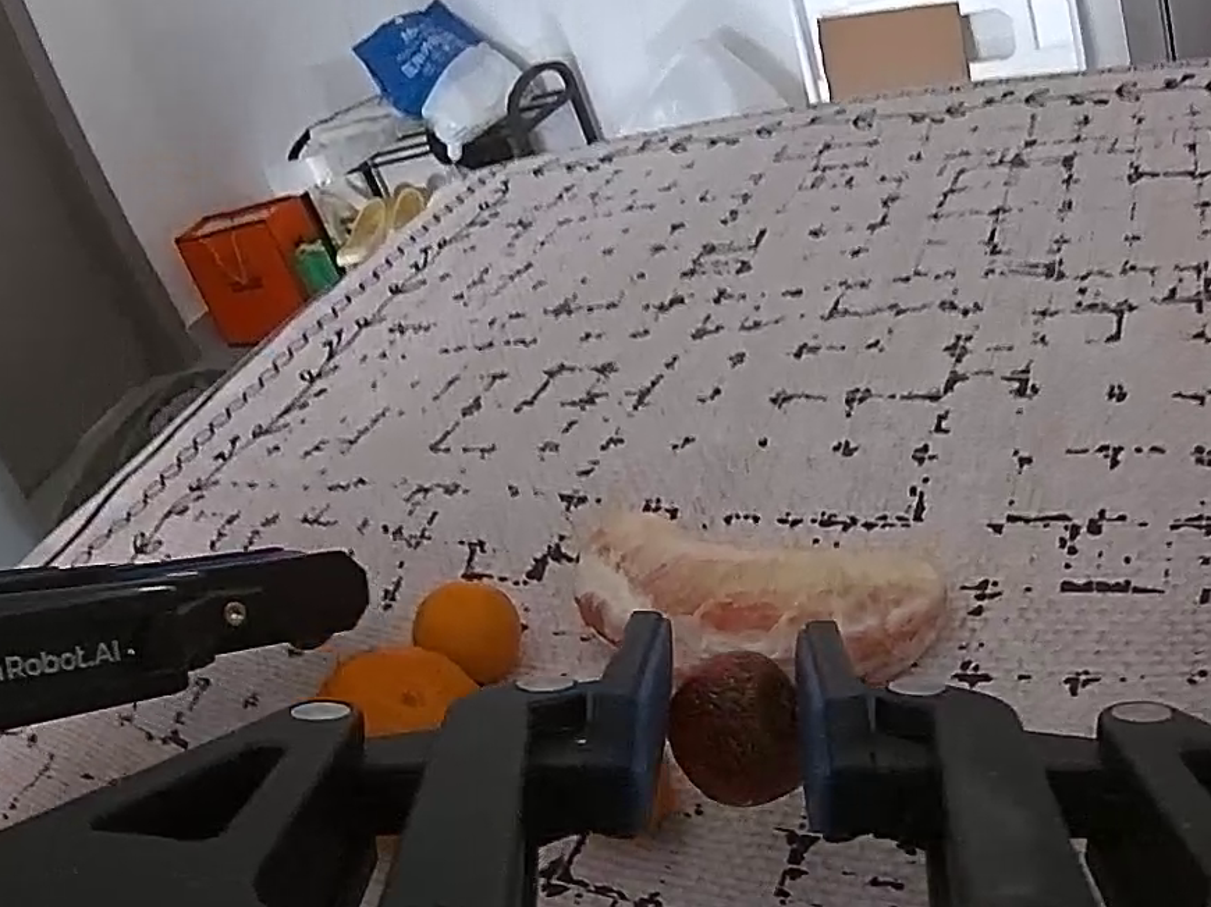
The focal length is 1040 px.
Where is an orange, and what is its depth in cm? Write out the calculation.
Position in the image: (468, 618)
Edges: (425, 597), (519, 654)
Apparent size = √((519 − 425)² + (654 − 597)²) = 110 px
Real size ≈ 2.5 cm
Depth = focal length × real size ÷ apparent size = 1040 × 2.5 ÷ 110 = 23.6 cm
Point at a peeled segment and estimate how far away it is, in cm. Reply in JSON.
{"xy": [730, 600], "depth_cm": 20.0}
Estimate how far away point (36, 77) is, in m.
2.075
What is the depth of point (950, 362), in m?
0.266
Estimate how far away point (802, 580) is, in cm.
20.1
